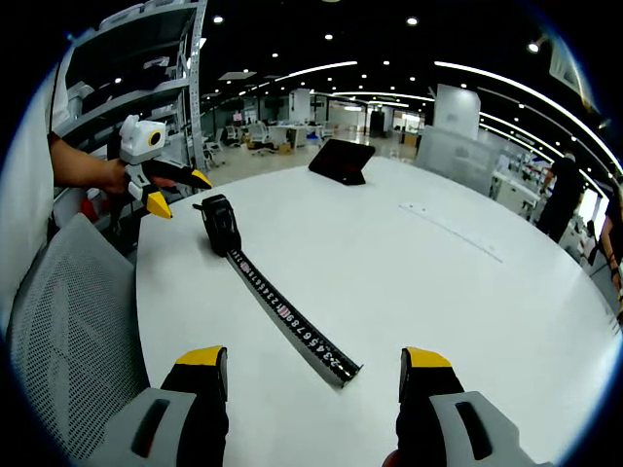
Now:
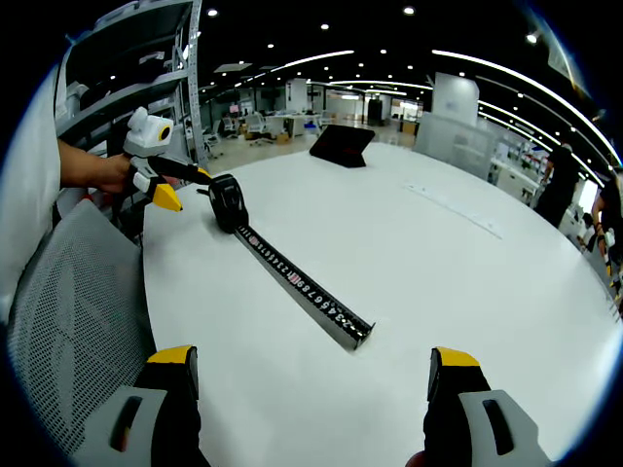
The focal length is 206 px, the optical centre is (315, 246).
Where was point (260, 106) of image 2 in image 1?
[263, 115]
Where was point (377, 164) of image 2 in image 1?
[376, 182]
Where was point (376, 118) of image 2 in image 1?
[378, 129]
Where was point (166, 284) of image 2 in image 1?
[157, 307]
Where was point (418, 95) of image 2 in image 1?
[419, 107]
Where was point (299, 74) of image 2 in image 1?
[302, 84]
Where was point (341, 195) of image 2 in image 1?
[337, 216]
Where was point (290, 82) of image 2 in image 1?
[294, 92]
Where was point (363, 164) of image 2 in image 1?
[362, 182]
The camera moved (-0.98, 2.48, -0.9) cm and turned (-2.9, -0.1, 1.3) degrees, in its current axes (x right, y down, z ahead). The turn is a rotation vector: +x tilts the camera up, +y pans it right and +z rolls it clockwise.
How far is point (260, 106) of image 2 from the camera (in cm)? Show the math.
Same point in image 1: (263, 115)
Lens distortion: too large to triangulate
Estimated depth ≈ 487.3 cm
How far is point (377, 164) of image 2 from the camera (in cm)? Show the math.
Same point in image 1: (376, 182)
Lens distortion: too large to triangulate
Estimated depth ≈ 60.9 cm
